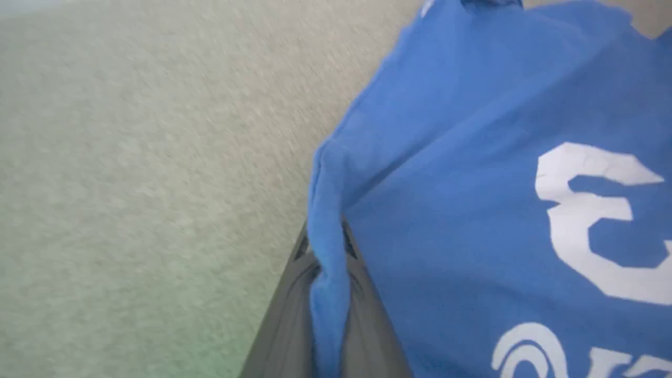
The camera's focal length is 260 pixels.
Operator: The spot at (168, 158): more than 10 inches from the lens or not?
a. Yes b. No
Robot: b
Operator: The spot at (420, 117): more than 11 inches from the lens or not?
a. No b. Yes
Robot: a
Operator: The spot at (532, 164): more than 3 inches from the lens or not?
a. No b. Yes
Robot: b
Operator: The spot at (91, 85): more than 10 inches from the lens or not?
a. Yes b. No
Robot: b
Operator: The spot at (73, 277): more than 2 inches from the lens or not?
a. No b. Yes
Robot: b
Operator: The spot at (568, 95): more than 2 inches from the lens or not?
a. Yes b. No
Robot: a
